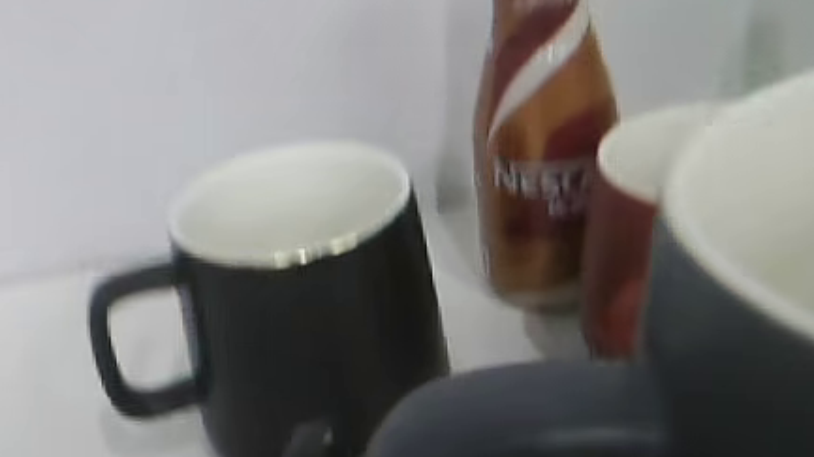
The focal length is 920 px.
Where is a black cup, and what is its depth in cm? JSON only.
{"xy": [299, 267], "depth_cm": 26.6}
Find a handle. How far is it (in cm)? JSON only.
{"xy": [136, 403], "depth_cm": 30.7}
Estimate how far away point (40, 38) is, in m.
0.41
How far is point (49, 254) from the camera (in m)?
0.45
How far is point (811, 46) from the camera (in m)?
0.45
